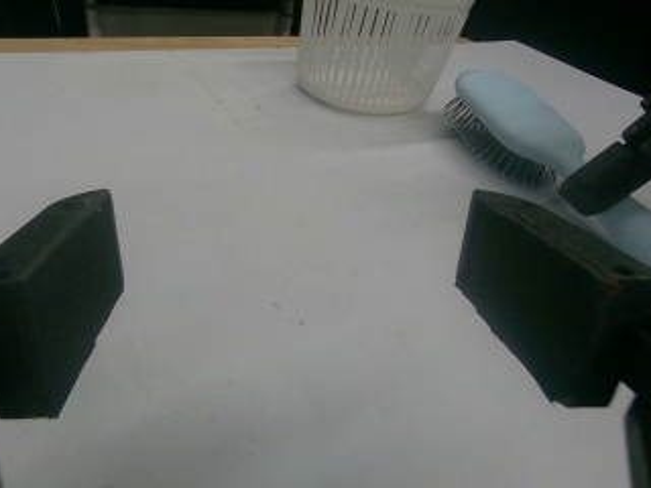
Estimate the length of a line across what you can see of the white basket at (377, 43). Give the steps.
Actual size ≈ 12.0 cm
Edges: (298, 56), (446, 56)
Size in the image = 446 − 298 = 148 px
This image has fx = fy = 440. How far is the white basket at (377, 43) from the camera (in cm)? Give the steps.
Depth = focal length × actual size ÷ size in the image = 440 × 12.0 ÷ 148 = 35.7 cm
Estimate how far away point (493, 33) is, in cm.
79.2
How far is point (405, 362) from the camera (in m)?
0.184
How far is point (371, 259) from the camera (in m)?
0.231
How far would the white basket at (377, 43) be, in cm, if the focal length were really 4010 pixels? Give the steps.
Depth = focal length × actual size ÷ size in the image = 4010 × 12.0 ÷ 148 = 325.1 cm
